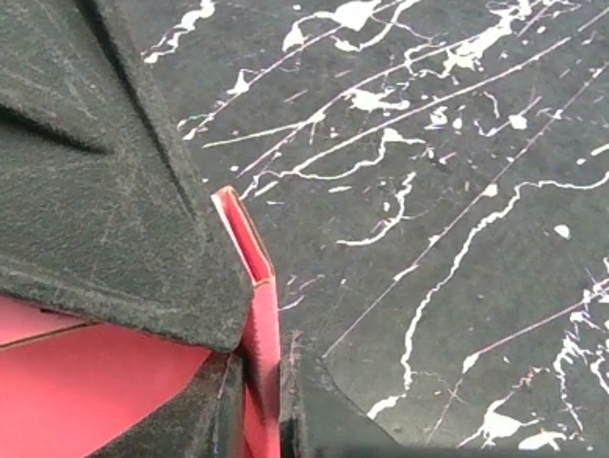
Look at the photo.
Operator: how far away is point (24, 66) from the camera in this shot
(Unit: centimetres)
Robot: 8.9
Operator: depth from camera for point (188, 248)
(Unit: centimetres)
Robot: 10.3
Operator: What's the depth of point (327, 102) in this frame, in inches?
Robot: 9.8
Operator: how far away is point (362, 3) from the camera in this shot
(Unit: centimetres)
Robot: 28.4
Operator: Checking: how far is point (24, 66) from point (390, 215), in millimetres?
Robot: 149
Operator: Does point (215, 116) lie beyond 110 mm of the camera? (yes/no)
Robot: Yes.
